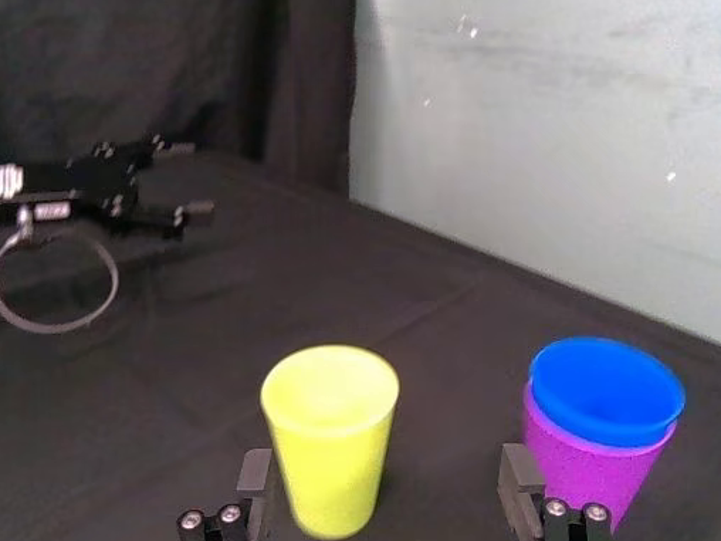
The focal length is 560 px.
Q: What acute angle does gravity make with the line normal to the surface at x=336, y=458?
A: 82 degrees
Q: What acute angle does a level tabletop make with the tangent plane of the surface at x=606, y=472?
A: 83 degrees
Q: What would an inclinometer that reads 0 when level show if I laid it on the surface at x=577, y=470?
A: 83 degrees
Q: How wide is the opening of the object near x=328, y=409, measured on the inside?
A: 6cm
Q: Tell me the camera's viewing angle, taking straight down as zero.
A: 62 degrees
